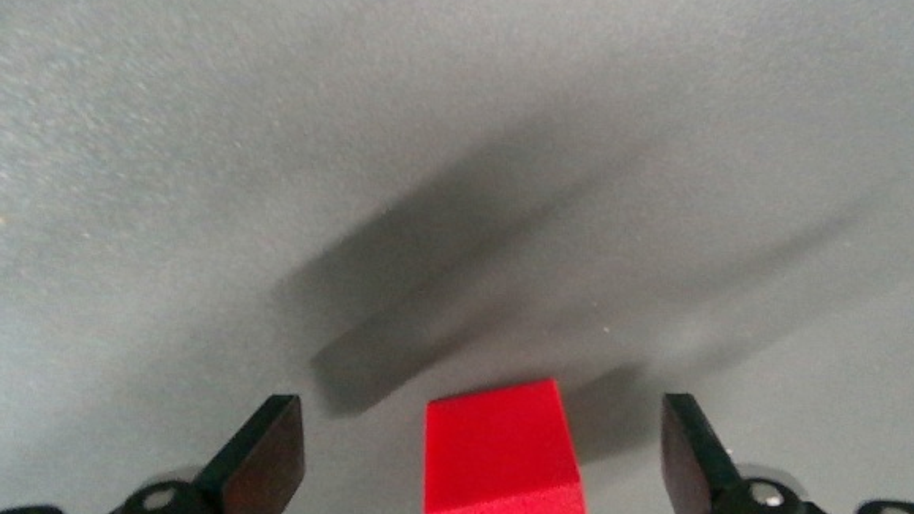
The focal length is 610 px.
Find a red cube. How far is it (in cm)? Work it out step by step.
Location: (503, 494)
Edge pixels: (423, 502), (579, 476)
Span in the image = √((579 - 423)² + (502 - 476)²) = 158 px
True span ≈ 3.4 cm
Depth = focal length · true span / span in the image = 610 · 3.4 / 158 = 13.1 cm
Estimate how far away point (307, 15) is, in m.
0.122
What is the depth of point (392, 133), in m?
0.133
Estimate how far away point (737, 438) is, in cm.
18.0
